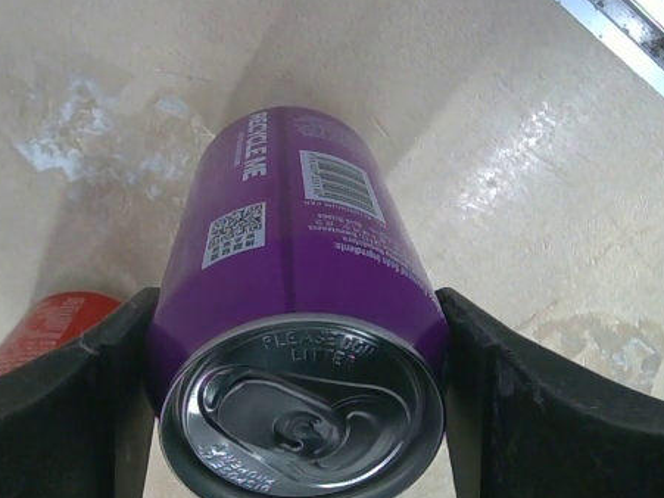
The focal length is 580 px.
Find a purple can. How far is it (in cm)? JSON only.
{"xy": [298, 333], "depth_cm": 10.4}
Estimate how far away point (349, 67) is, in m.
0.208
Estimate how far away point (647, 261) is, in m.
0.241
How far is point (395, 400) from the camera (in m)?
0.111
